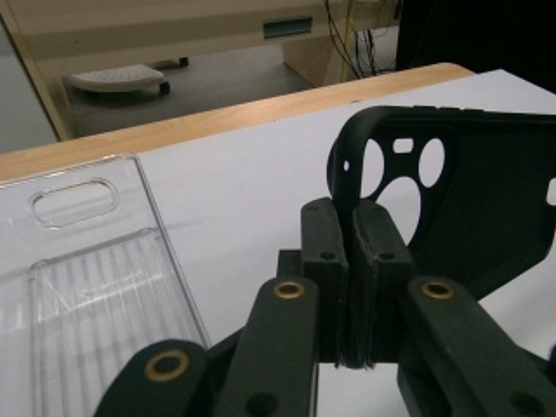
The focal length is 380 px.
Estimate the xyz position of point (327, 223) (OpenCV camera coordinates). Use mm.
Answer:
(13, 4, 96)

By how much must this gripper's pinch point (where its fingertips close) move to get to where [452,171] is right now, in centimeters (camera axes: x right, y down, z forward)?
(4.9, -2.2, 2.6)

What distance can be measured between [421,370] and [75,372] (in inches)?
9.26

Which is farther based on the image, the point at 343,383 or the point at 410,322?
the point at 343,383

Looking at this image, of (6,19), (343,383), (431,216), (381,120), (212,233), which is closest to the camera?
(381,120)

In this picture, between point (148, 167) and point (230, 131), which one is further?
point (230, 131)

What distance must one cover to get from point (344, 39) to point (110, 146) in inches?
54.81

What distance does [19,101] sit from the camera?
1239 mm

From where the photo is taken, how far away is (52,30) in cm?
118.5

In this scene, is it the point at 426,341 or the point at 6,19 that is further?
the point at 6,19

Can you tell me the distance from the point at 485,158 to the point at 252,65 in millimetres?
2137

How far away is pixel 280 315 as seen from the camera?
6.6 centimetres

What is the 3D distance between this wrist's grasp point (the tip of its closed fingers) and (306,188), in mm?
253

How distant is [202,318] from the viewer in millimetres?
265

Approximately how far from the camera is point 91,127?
165.8cm

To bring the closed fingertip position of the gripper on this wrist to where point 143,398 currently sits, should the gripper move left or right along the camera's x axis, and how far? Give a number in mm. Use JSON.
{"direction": "left", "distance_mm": 35}

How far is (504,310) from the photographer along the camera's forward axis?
0.261m

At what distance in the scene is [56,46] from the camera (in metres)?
1.215

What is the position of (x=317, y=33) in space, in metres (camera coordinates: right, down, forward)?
(0.163, -0.721, 1.544)

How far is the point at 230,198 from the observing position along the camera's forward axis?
35.6 cm

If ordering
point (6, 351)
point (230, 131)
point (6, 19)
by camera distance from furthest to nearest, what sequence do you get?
point (6, 19)
point (230, 131)
point (6, 351)

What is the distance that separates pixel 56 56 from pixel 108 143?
3.300 ft

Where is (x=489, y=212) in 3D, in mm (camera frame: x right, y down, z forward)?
(93, 2, 159)

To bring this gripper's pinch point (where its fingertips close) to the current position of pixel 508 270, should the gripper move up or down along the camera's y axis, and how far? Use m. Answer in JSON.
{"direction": "down", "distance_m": 0.022}

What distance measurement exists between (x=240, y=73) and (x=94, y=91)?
2.365 feet

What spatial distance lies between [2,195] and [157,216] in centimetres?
10.2

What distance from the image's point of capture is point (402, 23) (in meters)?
1.390
